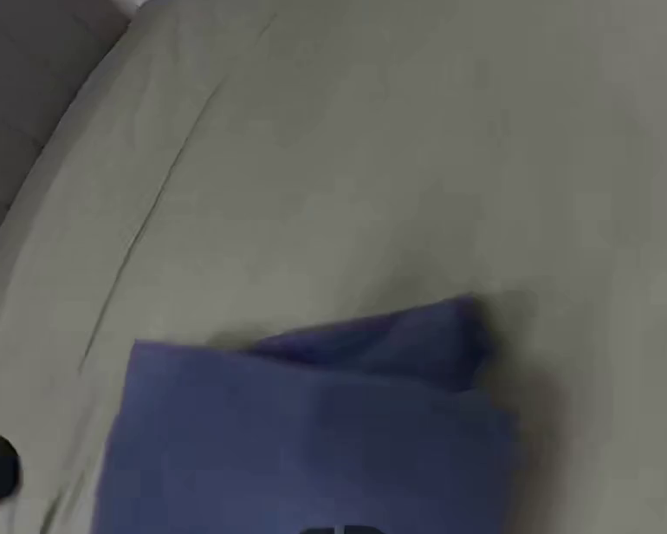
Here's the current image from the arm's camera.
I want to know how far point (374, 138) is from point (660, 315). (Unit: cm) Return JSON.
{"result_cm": 22.9}
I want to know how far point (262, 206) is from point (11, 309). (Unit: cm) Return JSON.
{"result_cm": 42.5}
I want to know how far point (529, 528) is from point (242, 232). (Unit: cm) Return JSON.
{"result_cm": 28.3}
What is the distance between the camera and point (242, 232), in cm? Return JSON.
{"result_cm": 37.3}
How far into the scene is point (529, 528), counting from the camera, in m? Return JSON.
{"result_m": 0.175}
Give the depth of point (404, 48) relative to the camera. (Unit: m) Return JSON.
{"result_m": 0.400}
